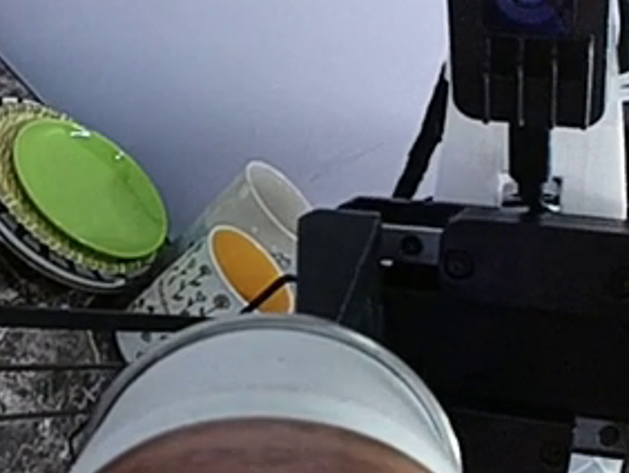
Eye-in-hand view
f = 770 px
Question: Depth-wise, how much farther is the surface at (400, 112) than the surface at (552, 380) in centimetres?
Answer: 56.1

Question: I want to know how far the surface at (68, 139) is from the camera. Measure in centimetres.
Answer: 62.6

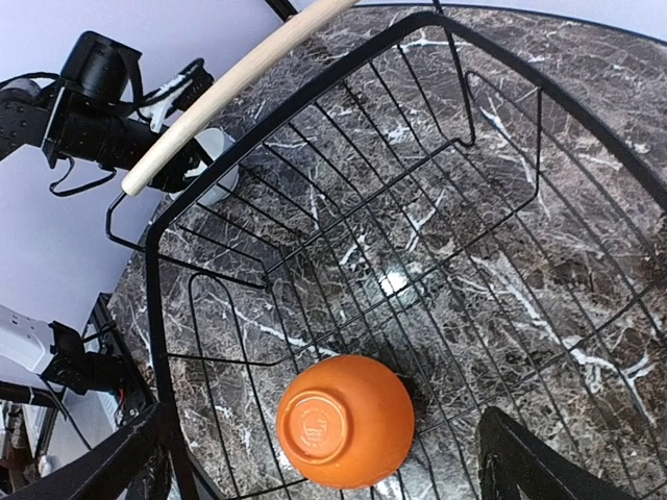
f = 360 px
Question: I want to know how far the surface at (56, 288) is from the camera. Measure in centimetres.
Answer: 56.4

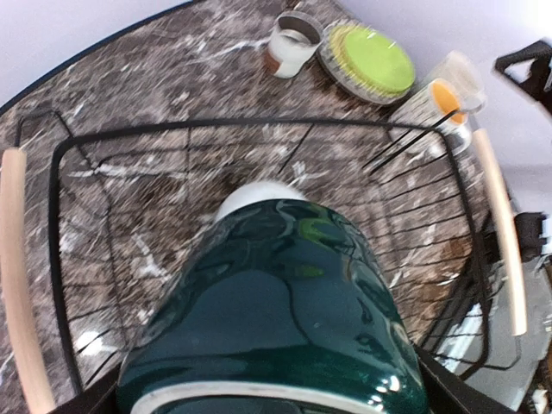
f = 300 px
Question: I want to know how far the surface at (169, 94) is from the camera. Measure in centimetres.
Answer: 38.9

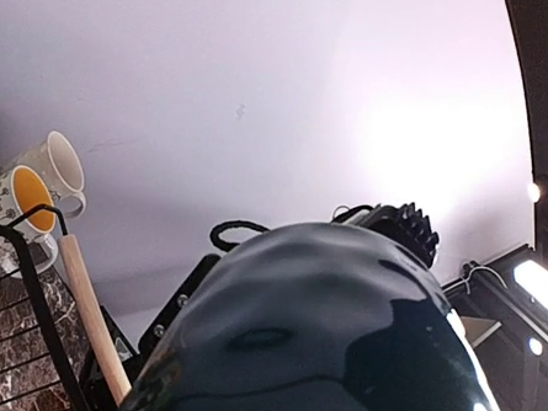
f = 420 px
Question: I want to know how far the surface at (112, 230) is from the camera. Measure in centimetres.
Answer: 70.5

